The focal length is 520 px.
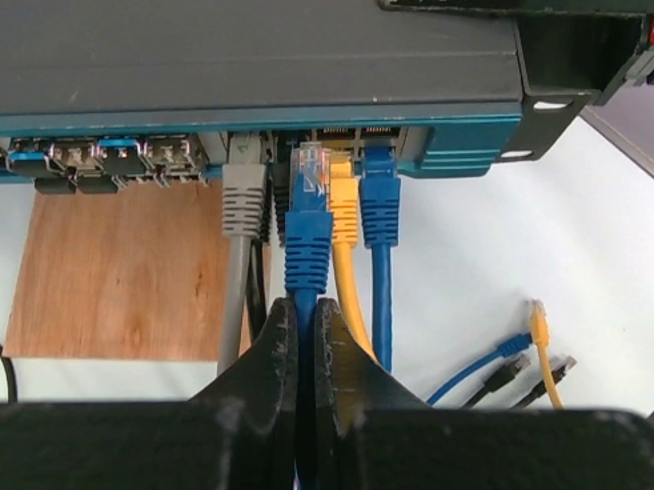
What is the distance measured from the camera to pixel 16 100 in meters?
0.152

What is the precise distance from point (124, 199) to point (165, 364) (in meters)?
0.155

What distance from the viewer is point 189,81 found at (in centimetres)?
15.3

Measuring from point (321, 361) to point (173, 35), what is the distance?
11.5 centimetres

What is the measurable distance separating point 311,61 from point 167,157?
52mm

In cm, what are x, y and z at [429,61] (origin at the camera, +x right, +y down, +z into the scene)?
(3.0, -5.4, 15.4)

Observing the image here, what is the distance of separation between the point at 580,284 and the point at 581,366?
0.227 feet

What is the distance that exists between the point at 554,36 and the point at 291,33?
8.8 cm

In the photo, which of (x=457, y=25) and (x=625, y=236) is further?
(x=625, y=236)

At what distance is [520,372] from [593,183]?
0.188 meters

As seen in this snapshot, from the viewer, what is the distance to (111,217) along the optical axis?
18.23 inches

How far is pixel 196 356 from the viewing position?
427mm

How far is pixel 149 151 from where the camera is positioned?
157 mm

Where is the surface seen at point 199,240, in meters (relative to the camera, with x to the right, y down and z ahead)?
(-0.113, -0.004, 0.457)

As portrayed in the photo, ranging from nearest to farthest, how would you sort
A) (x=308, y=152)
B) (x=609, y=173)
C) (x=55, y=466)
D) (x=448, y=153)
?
1. (x=55, y=466)
2. (x=308, y=152)
3. (x=448, y=153)
4. (x=609, y=173)

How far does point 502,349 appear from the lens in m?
0.418

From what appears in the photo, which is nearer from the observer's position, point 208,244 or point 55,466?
point 55,466

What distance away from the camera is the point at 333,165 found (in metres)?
0.168

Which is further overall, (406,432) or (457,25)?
(457,25)

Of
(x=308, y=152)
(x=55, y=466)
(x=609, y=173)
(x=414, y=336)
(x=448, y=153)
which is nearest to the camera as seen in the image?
(x=55, y=466)

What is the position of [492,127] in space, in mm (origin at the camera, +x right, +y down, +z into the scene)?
(49, -35, 155)

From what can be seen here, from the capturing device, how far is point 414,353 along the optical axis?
1.404 ft

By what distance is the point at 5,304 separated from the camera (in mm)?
447
